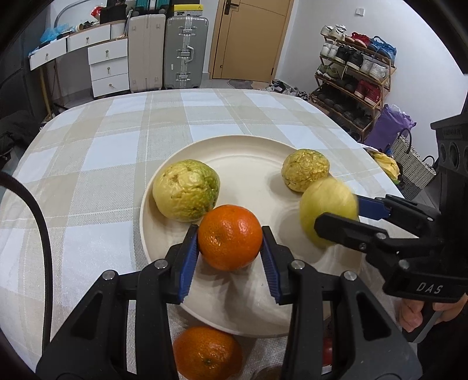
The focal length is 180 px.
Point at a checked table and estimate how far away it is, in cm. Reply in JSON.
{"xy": [102, 140], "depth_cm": 20.0}
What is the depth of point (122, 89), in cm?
116.7
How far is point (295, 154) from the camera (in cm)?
16.7
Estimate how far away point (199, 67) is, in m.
1.280
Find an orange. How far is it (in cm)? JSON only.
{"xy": [230, 237], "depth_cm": 9.5}
